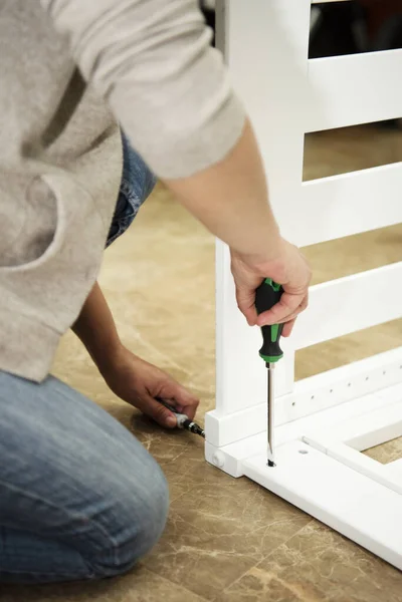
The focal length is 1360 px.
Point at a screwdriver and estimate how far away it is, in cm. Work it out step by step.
Pixel: (269, 352)
Edge pixels: (267, 278), (271, 465)
Size in pixels = sqrt((271 - 267)**2 + (465 - 278)**2) = 187 px
Physical size ~ 21.0 cm
Depth = focal length * physical size / size in pixels = 1360 * 21.0 / 187 = 152.7 cm
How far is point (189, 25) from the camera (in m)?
1.13
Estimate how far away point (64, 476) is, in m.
1.34
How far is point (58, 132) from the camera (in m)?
1.32
